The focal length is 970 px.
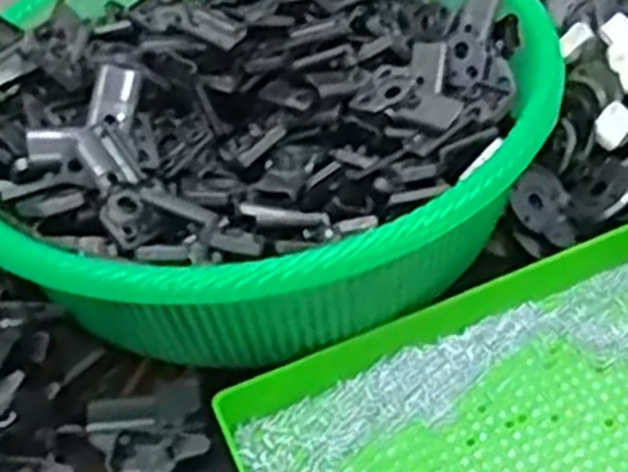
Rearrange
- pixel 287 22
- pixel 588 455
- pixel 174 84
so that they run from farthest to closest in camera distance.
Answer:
pixel 287 22
pixel 174 84
pixel 588 455

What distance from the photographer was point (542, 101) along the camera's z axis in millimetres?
465

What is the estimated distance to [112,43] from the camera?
511mm

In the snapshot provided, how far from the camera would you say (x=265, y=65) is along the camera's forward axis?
0.535m

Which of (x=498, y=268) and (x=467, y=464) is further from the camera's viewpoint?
(x=498, y=268)

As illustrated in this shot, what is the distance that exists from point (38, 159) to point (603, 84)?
1.077 ft

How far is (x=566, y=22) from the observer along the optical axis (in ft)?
2.055

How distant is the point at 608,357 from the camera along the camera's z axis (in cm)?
48.3

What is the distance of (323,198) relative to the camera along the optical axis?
0.503 m

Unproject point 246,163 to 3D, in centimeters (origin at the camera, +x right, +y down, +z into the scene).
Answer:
(-3.5, -3.8, 51.3)

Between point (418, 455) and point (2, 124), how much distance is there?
0.832 feet

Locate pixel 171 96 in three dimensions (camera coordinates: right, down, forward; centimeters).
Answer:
(-7.2, -7.1, 49.6)

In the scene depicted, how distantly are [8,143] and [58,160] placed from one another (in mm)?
27

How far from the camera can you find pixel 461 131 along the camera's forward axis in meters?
0.492

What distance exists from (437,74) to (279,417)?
204 mm

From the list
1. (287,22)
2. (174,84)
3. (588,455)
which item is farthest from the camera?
(287,22)

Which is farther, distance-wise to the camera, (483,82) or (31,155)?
(483,82)

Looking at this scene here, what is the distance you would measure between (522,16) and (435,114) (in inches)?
3.33

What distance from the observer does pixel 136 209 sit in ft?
1.502

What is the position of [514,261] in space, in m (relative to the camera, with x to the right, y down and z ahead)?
(0.115, 0.015, 0.550)

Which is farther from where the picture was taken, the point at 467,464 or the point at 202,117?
the point at 202,117

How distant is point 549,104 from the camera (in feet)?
1.529

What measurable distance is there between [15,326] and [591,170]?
325 millimetres
